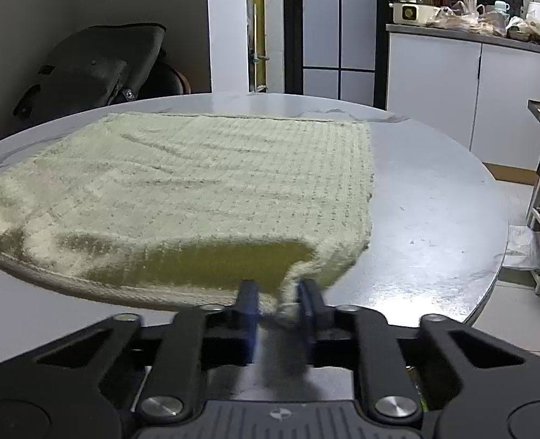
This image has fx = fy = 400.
Tell me if the kitchen counter at <473, 36> is farther away than the surface at <286, 146>.
Answer:
Yes.
Is it the case that the surface at <450, 163> is closer to the camera than the surface at <436, 80>?
Answer:
Yes.
how far away is the surface at <409, 133> from the camera in this shot
Answer in cm. Just the number.
Answer:
40.3
How much farther than the surface at <430, 174> is the surface at <330, 55> from the camera in cm? Just the number.
Answer:
218.0
Please compute the straight-line distance between the surface at <286, 146> and the kitchen counter at <473, 36>. Answer in cm. Just the number.
Answer:
181.8
Measure how far the surface at <430, 174> and the surface at <450, 163> are from each other. Answer in cm. Just the number.
Answer:
3.8
What's the length of the vector from the surface at <457, 88> to the surface at <436, 80> in cm? Just the number.
Answer:
11.9
